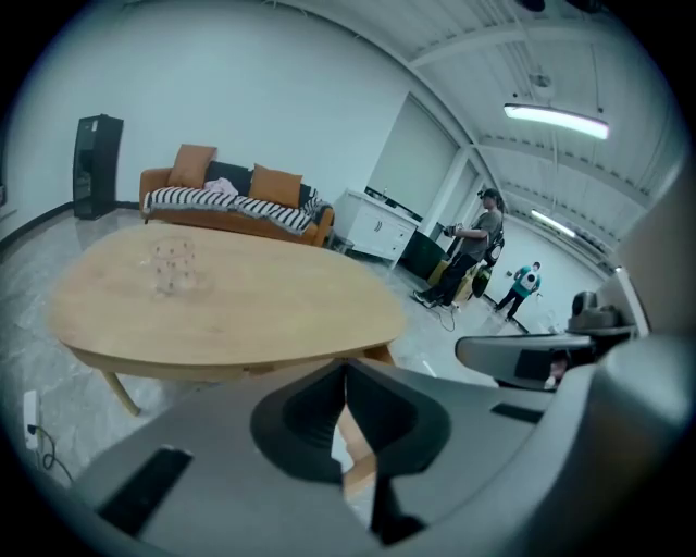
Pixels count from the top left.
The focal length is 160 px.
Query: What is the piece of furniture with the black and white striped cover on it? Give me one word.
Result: Sofa
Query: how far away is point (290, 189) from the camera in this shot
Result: About 1.57 meters from the camera.
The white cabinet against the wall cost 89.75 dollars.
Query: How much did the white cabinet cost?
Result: 89.75 dollars
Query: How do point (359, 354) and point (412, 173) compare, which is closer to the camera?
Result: The closer one is point (359, 354).
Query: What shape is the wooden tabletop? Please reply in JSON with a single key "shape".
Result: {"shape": "rounded oval"}
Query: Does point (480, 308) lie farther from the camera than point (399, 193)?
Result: Yes
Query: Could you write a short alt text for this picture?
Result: Fisheye view past a black-tipped gripper of a bright room with a wooden table, furniture along the wall and people in the background.
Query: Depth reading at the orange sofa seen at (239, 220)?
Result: Somewhere near 1.14 meters.
